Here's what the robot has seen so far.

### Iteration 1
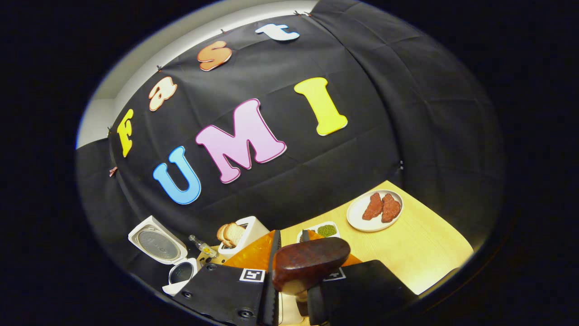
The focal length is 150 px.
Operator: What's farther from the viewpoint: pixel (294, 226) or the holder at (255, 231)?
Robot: pixel (294, 226)
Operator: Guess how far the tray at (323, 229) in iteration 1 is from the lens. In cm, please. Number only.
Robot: 47.2
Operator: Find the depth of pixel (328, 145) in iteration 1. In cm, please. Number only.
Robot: 62.1

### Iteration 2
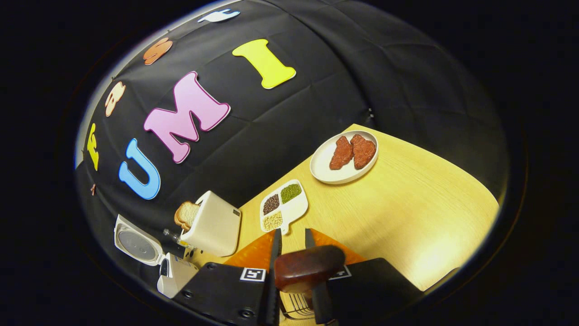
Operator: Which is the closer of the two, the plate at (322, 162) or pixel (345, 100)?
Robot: plate at (322, 162)
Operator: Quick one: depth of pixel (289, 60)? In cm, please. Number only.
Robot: 45.0
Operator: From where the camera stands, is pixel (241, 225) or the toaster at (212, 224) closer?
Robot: toaster at (212, 224)
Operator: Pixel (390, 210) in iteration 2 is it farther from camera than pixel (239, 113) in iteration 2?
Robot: Nope
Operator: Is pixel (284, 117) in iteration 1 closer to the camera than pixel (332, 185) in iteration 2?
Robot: Nope
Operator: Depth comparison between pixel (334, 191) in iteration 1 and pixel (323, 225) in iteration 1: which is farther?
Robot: pixel (334, 191) in iteration 1
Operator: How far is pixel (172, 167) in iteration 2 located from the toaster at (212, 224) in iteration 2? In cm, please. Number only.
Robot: 38.4
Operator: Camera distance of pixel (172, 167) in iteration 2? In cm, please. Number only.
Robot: 49.1
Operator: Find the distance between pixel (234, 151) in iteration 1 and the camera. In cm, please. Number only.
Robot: 60.3
